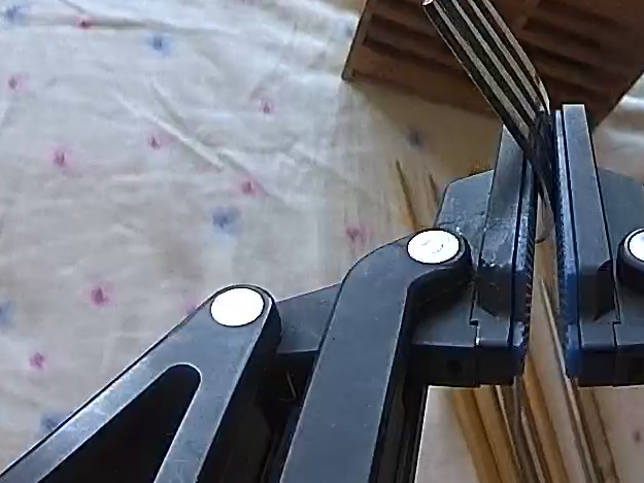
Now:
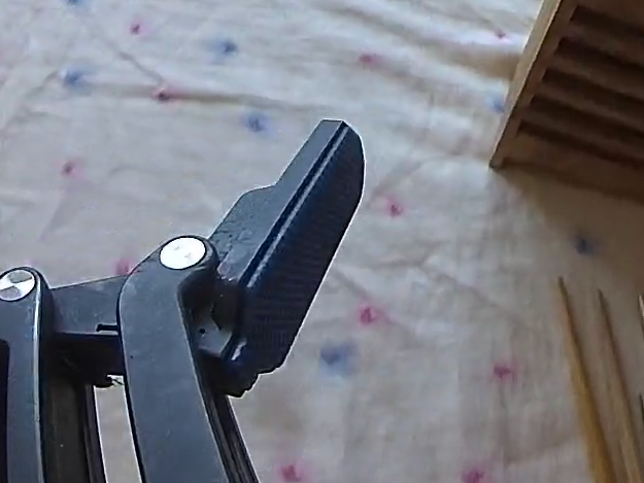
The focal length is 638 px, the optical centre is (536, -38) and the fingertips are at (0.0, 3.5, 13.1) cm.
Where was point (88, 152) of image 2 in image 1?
[27, 69]
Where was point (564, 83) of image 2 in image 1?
[393, 5]
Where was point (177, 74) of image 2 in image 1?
[95, 7]
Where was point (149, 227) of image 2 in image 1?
[78, 124]
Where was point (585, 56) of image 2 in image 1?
out of view
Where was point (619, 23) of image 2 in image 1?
out of view
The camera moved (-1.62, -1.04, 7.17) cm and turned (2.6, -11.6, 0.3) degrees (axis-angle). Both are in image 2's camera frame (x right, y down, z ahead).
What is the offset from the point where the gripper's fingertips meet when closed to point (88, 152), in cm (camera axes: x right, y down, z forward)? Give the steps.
Match in image 1: (27, 69)
Lens distortion: too large to triangulate
Depth by eye ≈ 18.6 cm
Right of the camera ≈ -16.7 cm
Down from the camera ≈ 7.1 cm
From the fingertips = (right, down, depth) - fingertips = (-16.7, 7.1, 18.6) - (0.0, 3.5, 13.1) = (-16.7, 3.6, 5.5) cm
Between the fingers? no
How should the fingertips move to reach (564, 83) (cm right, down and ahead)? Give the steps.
Match in image 1: (393, 5)
Lens distortion: small
Without the rotation = (393, 5) rotated by (-2.6, 11.6, -0.3) degrees = (525, 33)
Parallax in y = 33 - 83 = -50 px
Pixels from centre = 33 - (-38) = 71 px
Depth = (focal length · move down - pixels from centre · move ahead) / parallax = (638 · (-1.04) - 71 · 7.17) / (-50) = (-663.52 - 509.07) / (-50) = -1172.59 / (-50) = 23.5 cm
Right of the camera = (x - centre x) · depth / focal length = (564 - 536) · 23.5 / 638 = 1.0 cm
Down from the camera = (y - centre y) · depth / focal length = (83 - (-38)) · 23.5 / 638 = 4.5 cm
From the fingertips = (right, down, depth) - fingertips = (1.0, 4.5, 23.5) - (0.0, 3.5, 13.1) = (1.0, 1.0, 10.4) cm
Between the fingers? no
